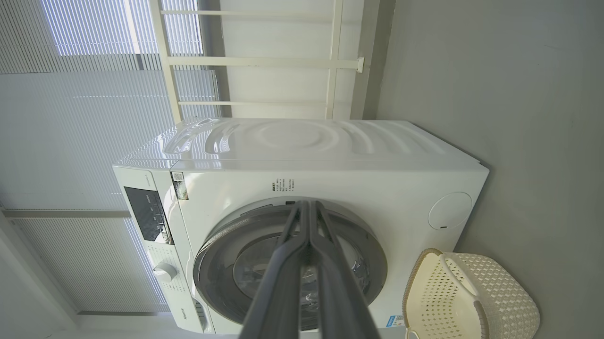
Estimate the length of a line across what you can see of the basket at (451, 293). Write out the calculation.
True size ≈ 27.0 cm
Edge pixels: (405, 293), (527, 293)
Size in pixels = 527 - 405 = 122 px
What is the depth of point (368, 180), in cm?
46.7
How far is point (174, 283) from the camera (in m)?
0.593
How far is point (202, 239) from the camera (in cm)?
52.2
